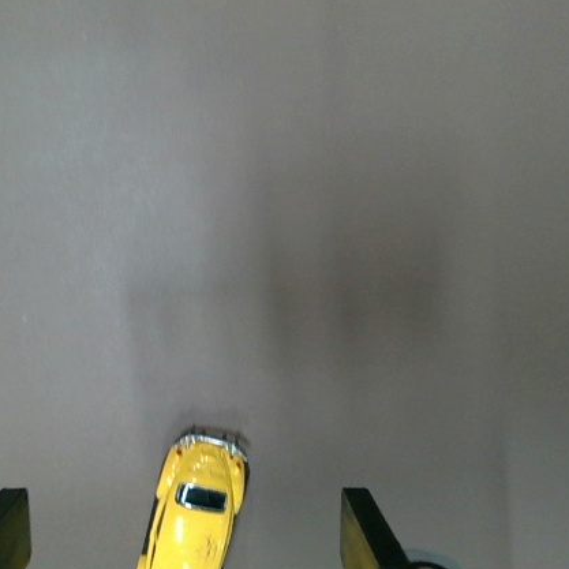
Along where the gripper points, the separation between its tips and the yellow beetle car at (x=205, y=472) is 10cm.
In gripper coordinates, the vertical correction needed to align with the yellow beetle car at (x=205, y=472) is 4cm down.
